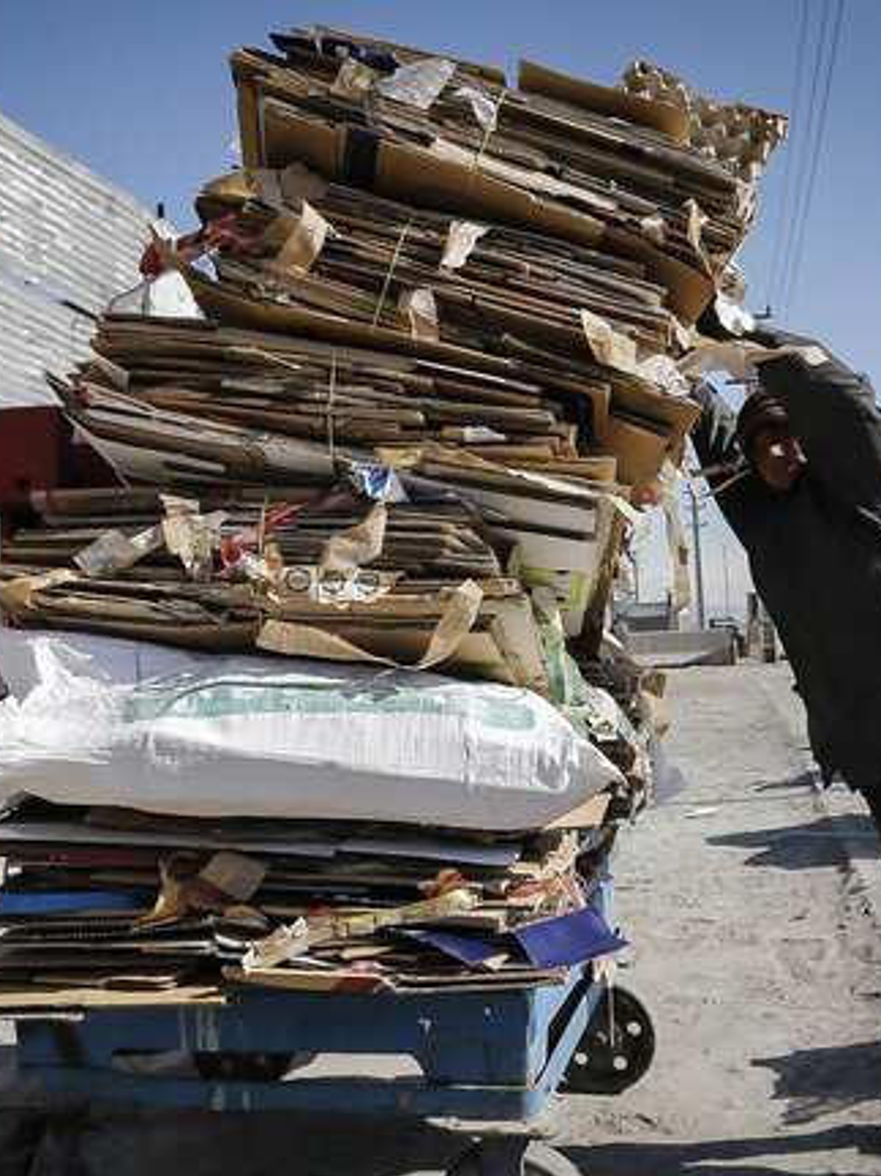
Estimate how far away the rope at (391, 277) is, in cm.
288.4
